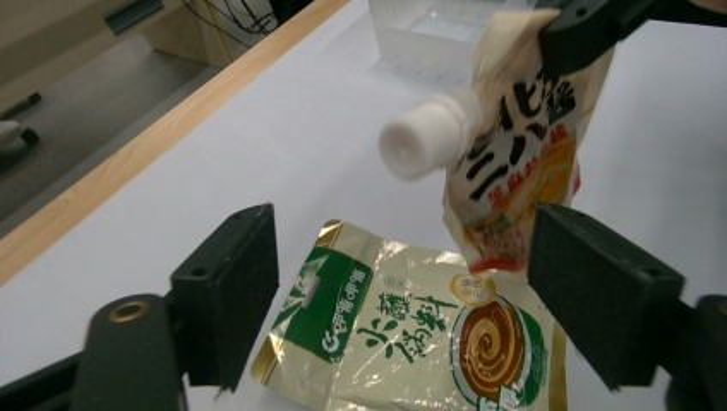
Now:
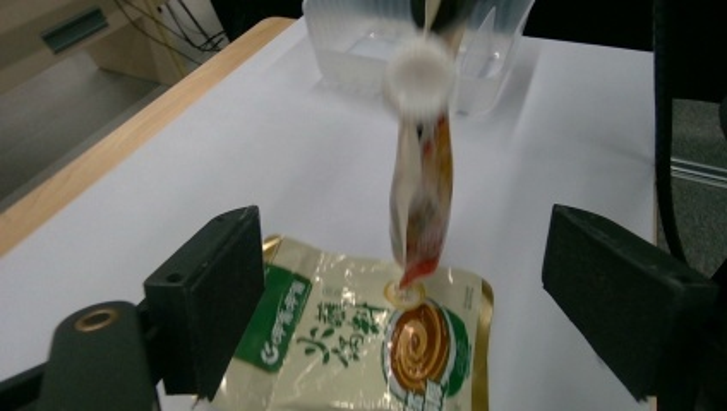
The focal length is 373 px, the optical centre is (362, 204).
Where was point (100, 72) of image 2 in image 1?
[154, 54]
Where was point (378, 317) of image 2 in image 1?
[444, 313]
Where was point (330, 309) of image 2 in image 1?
[392, 300]
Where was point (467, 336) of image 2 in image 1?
[543, 340]
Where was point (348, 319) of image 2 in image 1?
[413, 312]
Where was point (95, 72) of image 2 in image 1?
[149, 54]
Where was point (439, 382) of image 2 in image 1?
[514, 388]
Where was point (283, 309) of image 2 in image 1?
[343, 297]
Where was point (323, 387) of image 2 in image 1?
[387, 382]
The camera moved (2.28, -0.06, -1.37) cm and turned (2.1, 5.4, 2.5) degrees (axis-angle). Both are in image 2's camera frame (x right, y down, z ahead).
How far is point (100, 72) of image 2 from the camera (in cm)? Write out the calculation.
Same point in image 1: (154, 54)
Lens distortion: small
With the camera's turn undone = (154, 54) rotated by (-2.1, -5.4, -2.5) degrees = (102, 72)
Shift in x = 102 - 100 = 2 px, too small to triangulate
Estimated depth ≈ 175.3 cm
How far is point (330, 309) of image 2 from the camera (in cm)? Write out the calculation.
Same point in image 1: (392, 300)
Lens distortion: small
With the camera's turn undone = (392, 300) rotated by (-2.1, -5.4, -2.5) degrees = (361, 314)
Shift in x = 361 - 330 = 31 px
Pixels from centre = 361 - 362 = -1 px
Depth = (focal length × move right - pixels from centre × move ahead) / shift = (373 × 2.28 - (-1) × (-1.37)) / 31 = (850.44 - 1.37) / 31 = 849.07 / 31 = 27.4 cm
